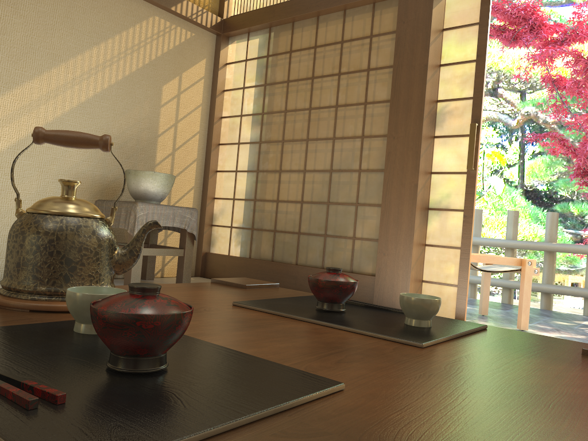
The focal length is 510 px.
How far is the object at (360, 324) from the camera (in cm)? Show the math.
Opposite edges: (234, 301), (456, 337)
True size ≈ 43.8 cm
Size in the image = √((456 − 234)² + (337 − 301)²) = 225 px
Distance = focal length × true size / size in the image = 510 × 43.8 / 225 = 99.3 cm
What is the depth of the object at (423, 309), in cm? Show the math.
Opposite edges: (399, 302), (441, 302)
True size ≈ 7.6 cm
Size in the image = 441 − 399 = 42 px
Distance = focal length × true size / size in the image = 510 × 7.6 / 42 = 92.3 cm
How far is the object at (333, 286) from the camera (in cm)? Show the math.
Opposite edges: (308, 284), (358, 284)
True size ≈ 9.7 cm
Size in the image = 358 − 308 = 50 px
Distance = focal length × true size / size in the image = 510 × 9.7 / 50 = 98.9 cm
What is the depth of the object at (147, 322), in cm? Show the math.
Opposite edges: (90, 316), (192, 316)
True size ≈ 10.2 cm
Size in the image = 192 − 90 = 102 px
Distance = focal length × true size / size in the image = 510 × 10.2 / 102 = 51.0 cm
